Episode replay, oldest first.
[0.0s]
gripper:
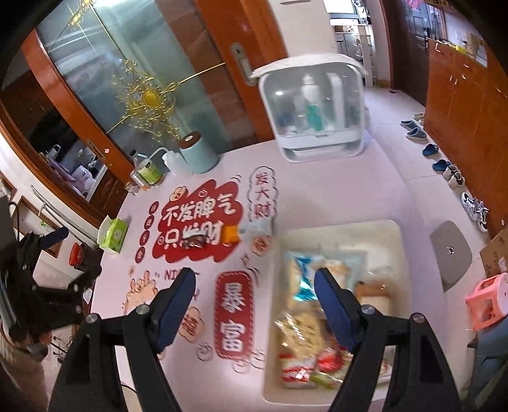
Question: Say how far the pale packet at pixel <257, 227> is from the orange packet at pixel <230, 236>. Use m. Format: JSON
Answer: {"estimate_m": 0.077}

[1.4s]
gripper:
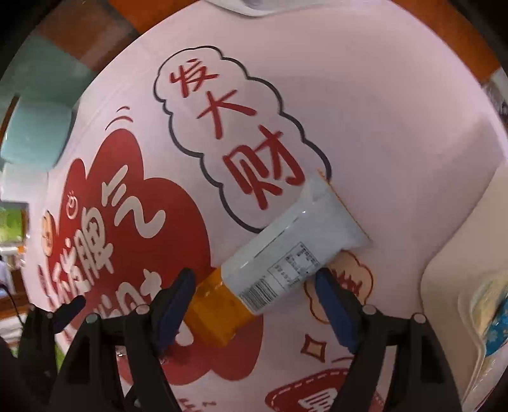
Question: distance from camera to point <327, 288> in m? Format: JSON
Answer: {"estimate_m": 0.094}

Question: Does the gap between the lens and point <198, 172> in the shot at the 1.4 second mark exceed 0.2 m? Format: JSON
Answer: {"estimate": false}

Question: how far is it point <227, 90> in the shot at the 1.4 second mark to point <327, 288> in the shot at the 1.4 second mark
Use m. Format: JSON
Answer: {"estimate_m": 0.156}

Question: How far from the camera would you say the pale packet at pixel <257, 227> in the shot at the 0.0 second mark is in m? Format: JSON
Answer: {"estimate_m": 0.467}

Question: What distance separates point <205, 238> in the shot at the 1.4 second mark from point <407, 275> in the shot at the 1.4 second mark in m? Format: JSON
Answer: {"estimate_m": 0.153}

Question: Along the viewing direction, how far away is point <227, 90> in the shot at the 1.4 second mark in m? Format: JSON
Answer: {"estimate_m": 0.129}

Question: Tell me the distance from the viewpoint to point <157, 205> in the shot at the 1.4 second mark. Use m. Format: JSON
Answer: {"estimate_m": 0.136}

